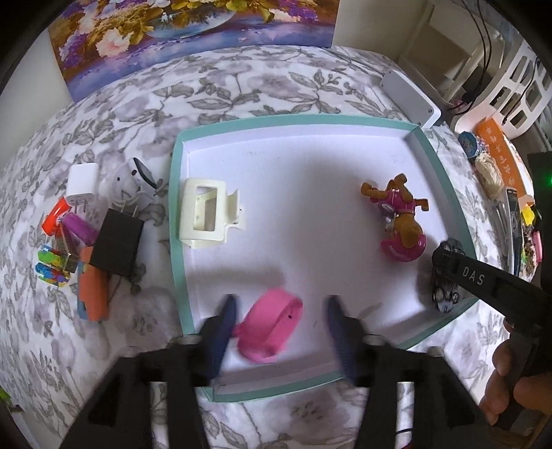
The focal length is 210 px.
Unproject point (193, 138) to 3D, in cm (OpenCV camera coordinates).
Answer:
(-8.3, -10.1, 17.5)

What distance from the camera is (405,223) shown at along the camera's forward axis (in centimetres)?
15.2

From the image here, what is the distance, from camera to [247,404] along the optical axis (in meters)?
0.137

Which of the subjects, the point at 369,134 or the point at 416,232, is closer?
the point at 416,232

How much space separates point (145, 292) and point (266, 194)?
139mm

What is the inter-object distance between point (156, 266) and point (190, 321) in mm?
63

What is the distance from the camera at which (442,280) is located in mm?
155

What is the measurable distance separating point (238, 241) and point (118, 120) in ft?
0.871

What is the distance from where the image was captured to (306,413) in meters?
0.138

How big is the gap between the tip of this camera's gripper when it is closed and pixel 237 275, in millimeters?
48

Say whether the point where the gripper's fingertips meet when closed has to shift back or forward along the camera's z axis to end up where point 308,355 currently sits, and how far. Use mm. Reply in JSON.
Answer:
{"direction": "forward", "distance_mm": 22}

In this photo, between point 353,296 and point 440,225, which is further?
point 440,225

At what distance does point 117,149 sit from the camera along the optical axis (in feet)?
0.617

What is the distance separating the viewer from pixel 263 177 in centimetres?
18.9

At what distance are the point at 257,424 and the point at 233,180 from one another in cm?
22.1

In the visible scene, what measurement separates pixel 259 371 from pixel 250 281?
7.4cm

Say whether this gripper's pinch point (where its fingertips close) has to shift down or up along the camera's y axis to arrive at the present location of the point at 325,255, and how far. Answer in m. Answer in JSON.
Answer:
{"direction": "up", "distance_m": 0.025}

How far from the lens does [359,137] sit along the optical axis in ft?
0.706

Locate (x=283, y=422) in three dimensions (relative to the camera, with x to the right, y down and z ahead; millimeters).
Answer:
(3, 154, 134)

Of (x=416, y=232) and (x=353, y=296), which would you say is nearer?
(x=416, y=232)

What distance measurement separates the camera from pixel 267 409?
137mm

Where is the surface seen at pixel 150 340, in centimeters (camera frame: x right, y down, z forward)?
(-11.1, 8.4, 14.4)

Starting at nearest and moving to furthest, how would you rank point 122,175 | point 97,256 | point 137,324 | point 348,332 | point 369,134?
point 348,332
point 97,256
point 137,324
point 122,175
point 369,134

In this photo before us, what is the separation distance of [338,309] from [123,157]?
0.267 metres

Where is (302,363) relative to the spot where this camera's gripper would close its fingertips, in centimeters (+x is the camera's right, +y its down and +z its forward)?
(1.8, 6.2, 2.0)

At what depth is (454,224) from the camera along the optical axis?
188mm

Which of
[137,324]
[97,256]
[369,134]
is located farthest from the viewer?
[369,134]
